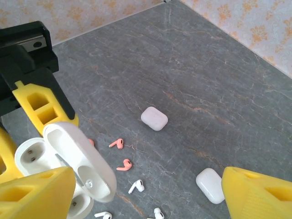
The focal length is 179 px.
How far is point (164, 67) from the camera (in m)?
0.52
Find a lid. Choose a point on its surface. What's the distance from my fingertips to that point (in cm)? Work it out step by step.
Where the fingertips would meet: at (148, 175), depth ≈ 9.3 cm
Lid: at (80, 159), depth ≈ 10.5 cm
Ahead = object depth - fingertip depth = 10.5 - 9.3 = 1.2 cm
Right of the fingertips ≈ -4.0 cm
Down from the fingertips ≈ -0.5 cm
Total distance = sqrt(ahead^2 + right^2 + down^2) = sqrt(1.2^2 + (-4.0)^2 + (-0.5)^2) = 4.2 cm
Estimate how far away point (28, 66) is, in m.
0.11
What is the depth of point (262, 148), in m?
0.38
